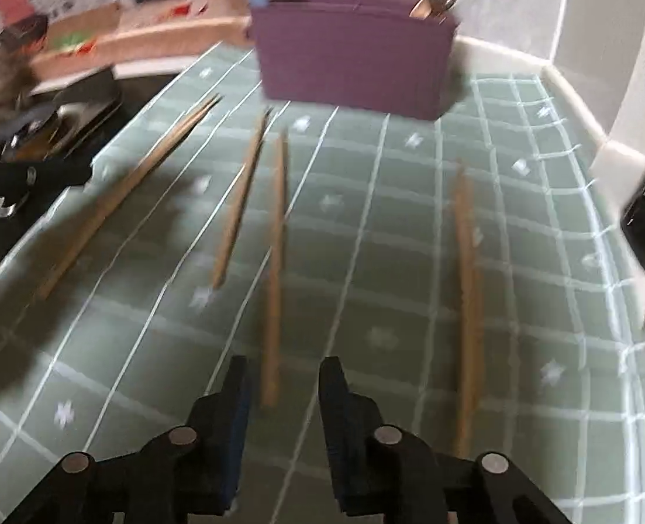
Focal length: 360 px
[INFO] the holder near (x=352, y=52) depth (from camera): 28.0 centimeters
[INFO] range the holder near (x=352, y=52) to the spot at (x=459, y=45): 19.2 centimeters
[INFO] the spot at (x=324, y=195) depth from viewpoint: 24.8 centimeters
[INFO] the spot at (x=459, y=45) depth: 36.9 centimeters
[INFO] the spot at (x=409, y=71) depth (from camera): 28.2 centimeters
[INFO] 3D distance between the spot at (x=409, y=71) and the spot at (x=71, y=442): 36.6 centimeters
